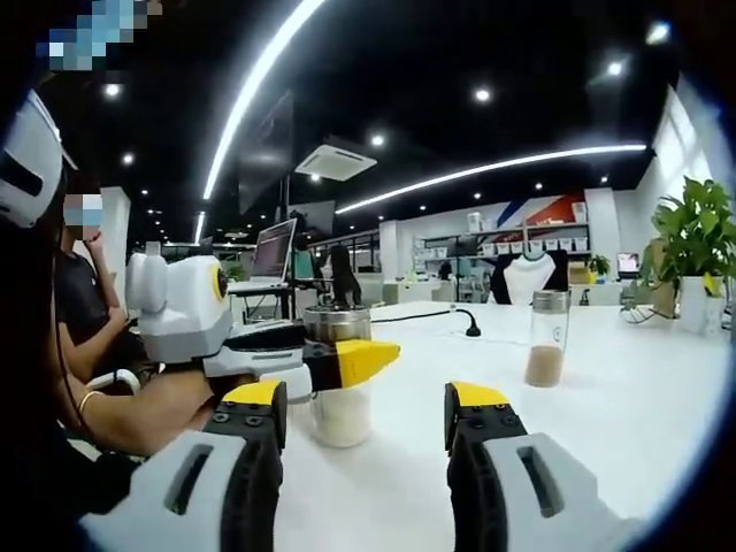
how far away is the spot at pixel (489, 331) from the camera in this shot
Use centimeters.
The range from the camera to the spot at pixel (489, 331) is 53.9 centimetres.

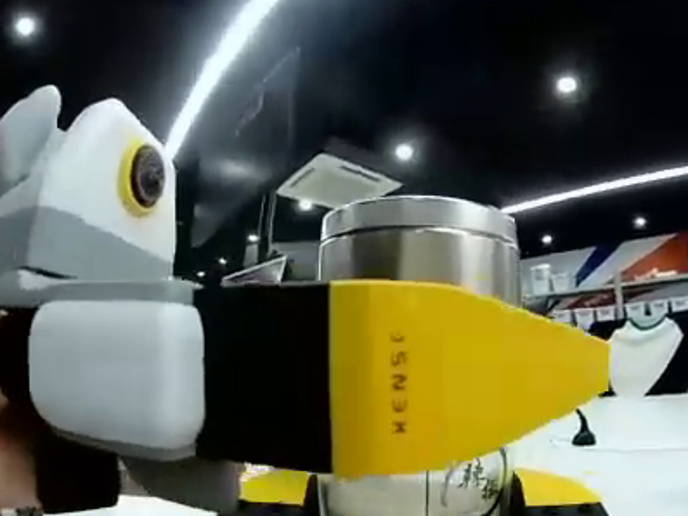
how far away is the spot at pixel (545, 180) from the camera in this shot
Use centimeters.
The range from the camera to the spot at pixel (545, 180) is 358.9 centimetres.

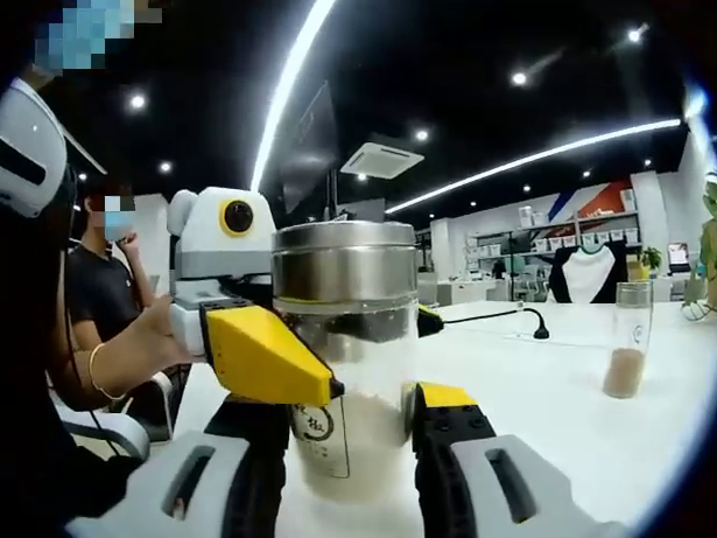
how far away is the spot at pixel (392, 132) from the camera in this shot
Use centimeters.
The range from the camera to the spot at pixel (392, 132) is 290.2 centimetres.

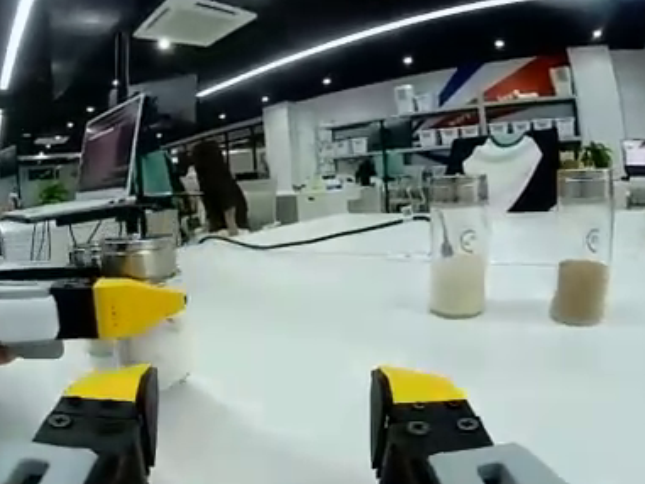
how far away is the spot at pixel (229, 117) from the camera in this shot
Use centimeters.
The range from the camera to the spot at pixel (229, 117) is 549.7 centimetres.

